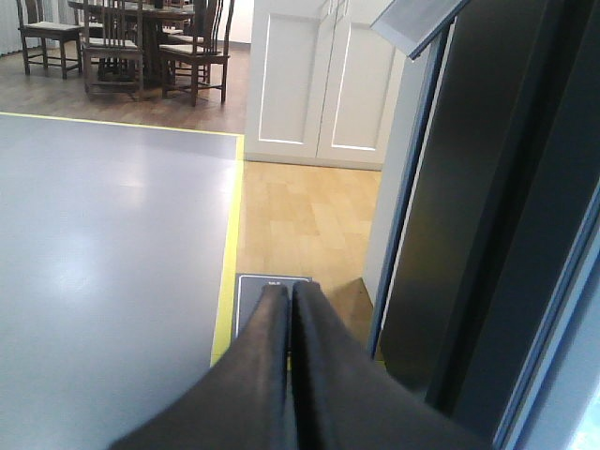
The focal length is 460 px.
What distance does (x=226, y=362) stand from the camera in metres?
0.080

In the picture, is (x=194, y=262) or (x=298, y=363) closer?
(x=298, y=363)

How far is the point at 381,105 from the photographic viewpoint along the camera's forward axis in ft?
9.238

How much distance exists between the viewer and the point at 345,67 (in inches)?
104.62

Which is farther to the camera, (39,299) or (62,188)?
(62,188)

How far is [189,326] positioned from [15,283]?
652mm

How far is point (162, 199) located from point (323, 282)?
1.027m

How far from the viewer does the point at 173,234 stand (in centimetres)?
202.0

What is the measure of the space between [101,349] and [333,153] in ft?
6.223

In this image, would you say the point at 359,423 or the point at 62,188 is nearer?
the point at 359,423

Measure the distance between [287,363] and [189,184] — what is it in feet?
8.285

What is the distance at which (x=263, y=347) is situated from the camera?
0.278ft

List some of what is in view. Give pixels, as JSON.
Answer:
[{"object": "dark grey panel", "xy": [470, 235]}]

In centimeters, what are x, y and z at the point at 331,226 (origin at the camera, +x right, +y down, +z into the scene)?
(21.8, 7.8, 222.8)

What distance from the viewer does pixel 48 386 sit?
48.83 inches

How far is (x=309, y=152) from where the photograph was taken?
2.878 metres

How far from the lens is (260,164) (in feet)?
9.574

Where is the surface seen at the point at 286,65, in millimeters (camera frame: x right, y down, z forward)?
(1, -824, 2612)
